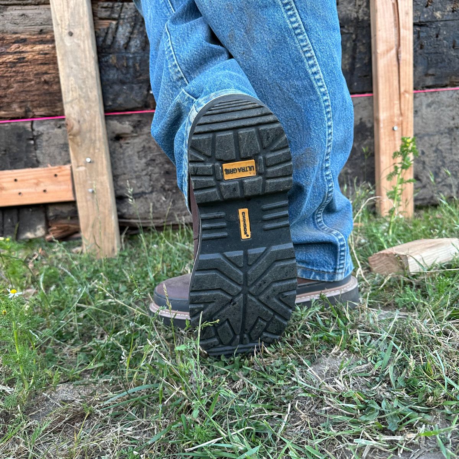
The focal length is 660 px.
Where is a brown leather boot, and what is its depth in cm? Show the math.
Position in the image: (236, 230)
Edge pixels: (233, 353), (242, 96)
Size in pixels = sqrt((242 - 233)^2 + (353 - 96)^2) = 257 px
Actual size ≈ 29.5 cm
Distance from the camera = focal length * actual size / size in pixels = 660 * 29.5 / 257 = 75.8 cm
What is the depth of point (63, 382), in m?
0.846
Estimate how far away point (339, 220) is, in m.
0.966
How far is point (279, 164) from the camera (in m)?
0.747
